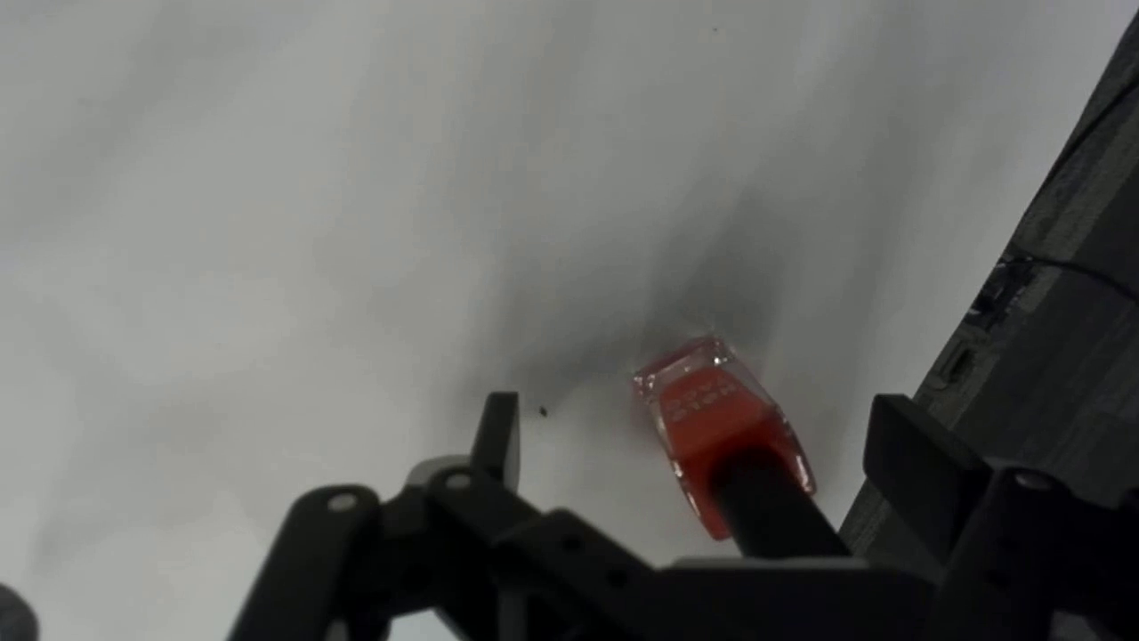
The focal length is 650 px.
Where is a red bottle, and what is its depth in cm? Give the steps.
Position in the image: (717, 417)
Endpoints: (670, 460), (775, 404)
Size in the image = sqrt((775 - 670)^2 + (460 - 404)^2) = 119 px
True size ≈ 2.8 cm
Depth = focal length * true size / size in the image = 650 * 2.8 / 119 = 15.3 cm
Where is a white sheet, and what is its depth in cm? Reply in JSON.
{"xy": [369, 207], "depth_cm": 16.1}
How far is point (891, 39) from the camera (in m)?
0.16
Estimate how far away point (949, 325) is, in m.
0.19
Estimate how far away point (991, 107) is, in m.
0.17
